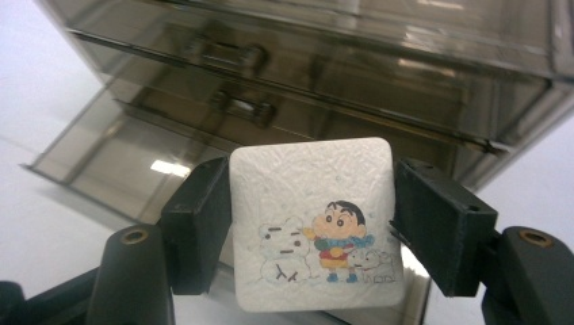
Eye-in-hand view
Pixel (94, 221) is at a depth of 18.3 cm.
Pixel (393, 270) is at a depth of 8.4 cm.
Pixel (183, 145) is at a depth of 20.6 cm.
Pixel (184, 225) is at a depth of 6.4 cm.
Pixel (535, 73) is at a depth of 8.4 cm.
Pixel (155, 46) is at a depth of 14.7 cm.
